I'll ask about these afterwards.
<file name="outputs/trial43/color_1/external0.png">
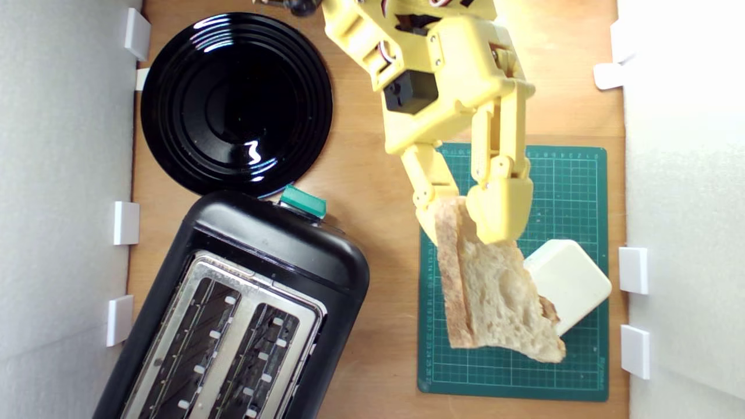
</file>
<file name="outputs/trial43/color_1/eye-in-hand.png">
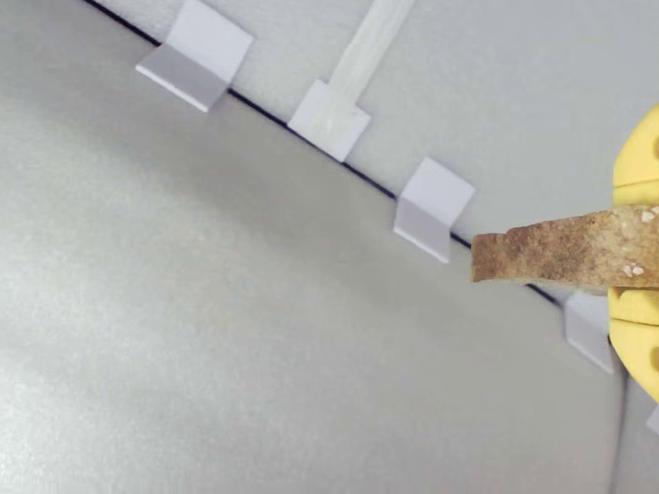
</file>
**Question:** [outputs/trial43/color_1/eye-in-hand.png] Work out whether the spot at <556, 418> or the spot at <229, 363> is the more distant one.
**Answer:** the spot at <556, 418>

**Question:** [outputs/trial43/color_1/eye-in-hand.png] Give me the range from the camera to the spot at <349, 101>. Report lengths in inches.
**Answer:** 21.2 inches

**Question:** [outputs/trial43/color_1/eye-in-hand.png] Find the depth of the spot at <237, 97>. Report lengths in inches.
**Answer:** 21.2 inches

